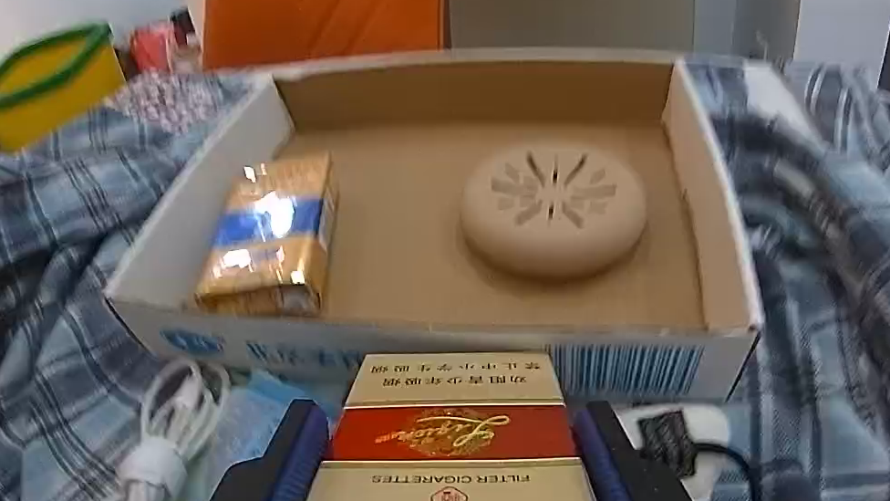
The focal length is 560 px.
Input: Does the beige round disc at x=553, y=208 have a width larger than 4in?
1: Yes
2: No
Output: 2
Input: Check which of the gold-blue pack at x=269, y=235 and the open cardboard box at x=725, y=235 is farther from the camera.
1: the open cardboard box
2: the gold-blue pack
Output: 2
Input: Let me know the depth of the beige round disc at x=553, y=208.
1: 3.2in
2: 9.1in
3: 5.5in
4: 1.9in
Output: 2
